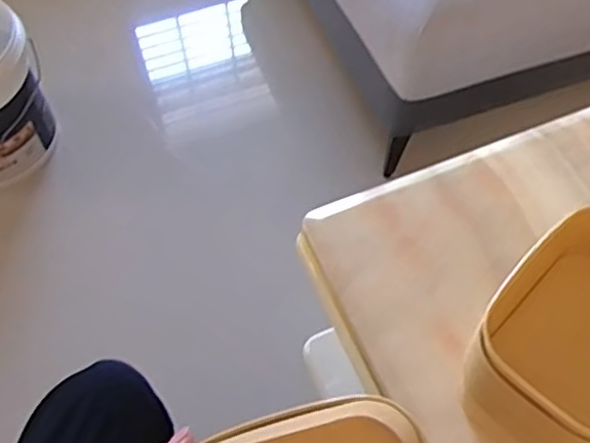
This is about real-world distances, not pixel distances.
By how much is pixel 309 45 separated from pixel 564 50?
3.254 ft

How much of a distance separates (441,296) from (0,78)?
0.81 meters

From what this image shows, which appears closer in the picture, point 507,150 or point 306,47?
point 507,150

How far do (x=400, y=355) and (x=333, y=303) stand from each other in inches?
3.00

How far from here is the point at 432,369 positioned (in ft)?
1.90

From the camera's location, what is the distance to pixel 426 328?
0.60 m

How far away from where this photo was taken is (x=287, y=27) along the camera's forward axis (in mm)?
1883

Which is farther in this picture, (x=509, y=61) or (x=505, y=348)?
(x=509, y=61)

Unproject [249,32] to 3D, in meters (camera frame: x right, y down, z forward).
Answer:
(-0.143, -0.603, 2.009)

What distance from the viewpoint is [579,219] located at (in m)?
0.48

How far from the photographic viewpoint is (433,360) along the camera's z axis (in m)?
0.58

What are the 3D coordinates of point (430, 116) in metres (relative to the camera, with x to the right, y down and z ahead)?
(0.240, -0.187, 1.142)

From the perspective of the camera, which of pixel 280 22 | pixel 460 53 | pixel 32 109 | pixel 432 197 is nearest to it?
pixel 432 197

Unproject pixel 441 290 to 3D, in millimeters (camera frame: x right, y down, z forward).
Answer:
(138, 64, 616)

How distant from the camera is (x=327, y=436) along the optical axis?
0.34 metres

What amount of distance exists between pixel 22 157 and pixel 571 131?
943mm

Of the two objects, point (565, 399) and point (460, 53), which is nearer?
point (565, 399)

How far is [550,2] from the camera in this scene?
3.021ft

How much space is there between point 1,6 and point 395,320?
95.6 cm

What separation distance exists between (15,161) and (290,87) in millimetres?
1004

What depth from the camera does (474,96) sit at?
1137 millimetres

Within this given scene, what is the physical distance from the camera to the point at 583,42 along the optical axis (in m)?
0.99

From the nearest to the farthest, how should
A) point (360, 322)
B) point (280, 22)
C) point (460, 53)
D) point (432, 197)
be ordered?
point (360, 322) → point (432, 197) → point (460, 53) → point (280, 22)
